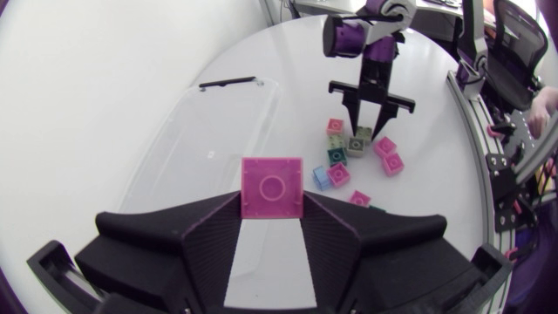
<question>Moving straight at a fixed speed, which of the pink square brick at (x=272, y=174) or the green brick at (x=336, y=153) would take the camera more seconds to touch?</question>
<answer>the green brick</answer>
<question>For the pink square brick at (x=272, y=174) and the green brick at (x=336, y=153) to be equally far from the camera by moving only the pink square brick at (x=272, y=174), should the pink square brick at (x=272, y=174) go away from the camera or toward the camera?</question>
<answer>away from the camera</answer>
